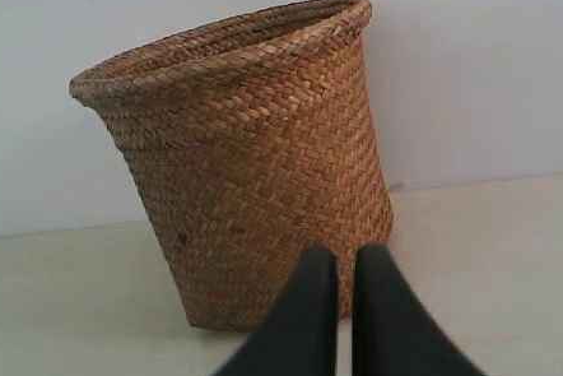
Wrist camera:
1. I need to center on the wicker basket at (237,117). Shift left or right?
left
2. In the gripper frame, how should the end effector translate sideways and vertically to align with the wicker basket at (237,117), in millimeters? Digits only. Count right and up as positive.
(-73, -78)
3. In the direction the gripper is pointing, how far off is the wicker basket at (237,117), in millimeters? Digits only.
315
